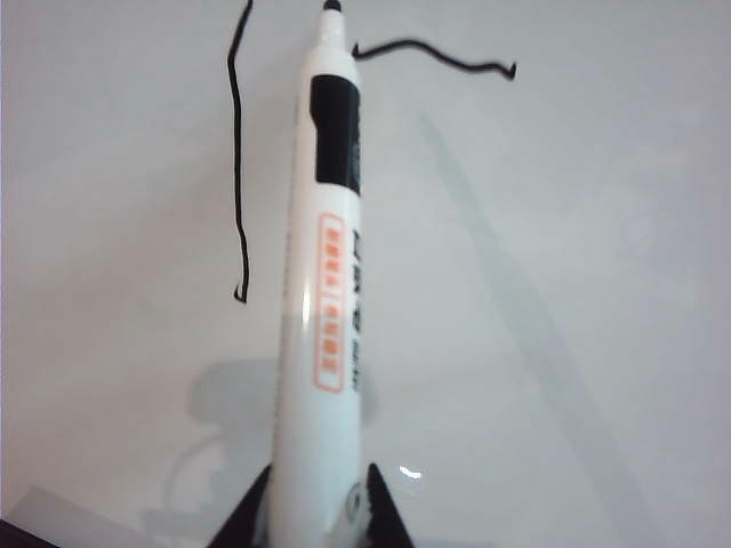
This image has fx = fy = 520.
So how far away from us is pixel (165, 422) in this picture? Use mm. Just the number.

324

Need depth of pixel (13, 450) from the camera. Use mm. Just the number.

373

Compare the depth of pixel (281, 506) and pixel (120, 383); which is closer to the camera?

pixel (281, 506)

What's the depth of pixel (31, 454) in this frame? Use mm. Just the number.

369

I'm checking: pixel (114, 475) further than 600mm from the camera?

No.

the camera and pixel (2, 438) less than 170mm apart?

No.

